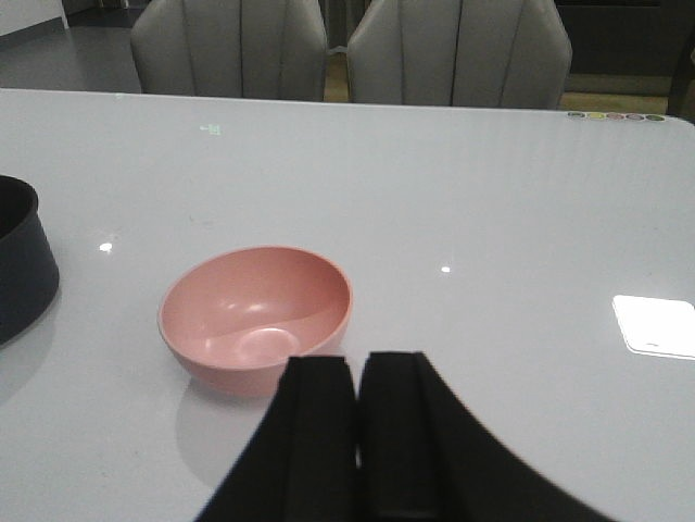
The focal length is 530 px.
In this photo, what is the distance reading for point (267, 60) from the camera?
132.6cm

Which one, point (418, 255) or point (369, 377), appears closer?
point (369, 377)

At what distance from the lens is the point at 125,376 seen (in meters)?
0.396

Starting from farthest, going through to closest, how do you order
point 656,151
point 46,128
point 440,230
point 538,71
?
point 538,71, point 46,128, point 656,151, point 440,230

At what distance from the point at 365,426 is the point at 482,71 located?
48.55 inches

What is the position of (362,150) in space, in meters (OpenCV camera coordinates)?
(0.025, -0.133, 0.729)

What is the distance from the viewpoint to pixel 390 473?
89mm

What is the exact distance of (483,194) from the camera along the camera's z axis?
0.622 meters

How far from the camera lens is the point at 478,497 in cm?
7.5

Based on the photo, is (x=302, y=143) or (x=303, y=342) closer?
(x=303, y=342)

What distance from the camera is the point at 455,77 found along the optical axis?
1.249 meters

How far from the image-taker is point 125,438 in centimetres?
35.1

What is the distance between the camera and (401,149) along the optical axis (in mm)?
731

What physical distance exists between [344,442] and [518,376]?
332 mm

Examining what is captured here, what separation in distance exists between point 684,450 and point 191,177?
56.3cm

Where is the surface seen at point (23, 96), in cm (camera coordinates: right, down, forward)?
(-55.6, -26.3, 93.6)

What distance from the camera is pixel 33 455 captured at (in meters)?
0.342

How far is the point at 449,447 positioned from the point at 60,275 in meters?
0.498

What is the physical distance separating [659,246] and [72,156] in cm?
71.3

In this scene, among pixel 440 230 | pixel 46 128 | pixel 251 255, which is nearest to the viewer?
pixel 251 255

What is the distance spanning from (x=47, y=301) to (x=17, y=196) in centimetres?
10.2

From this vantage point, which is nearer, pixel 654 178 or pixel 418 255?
pixel 418 255

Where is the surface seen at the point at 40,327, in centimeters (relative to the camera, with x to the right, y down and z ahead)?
(-24.8, 6.5, 44.0)
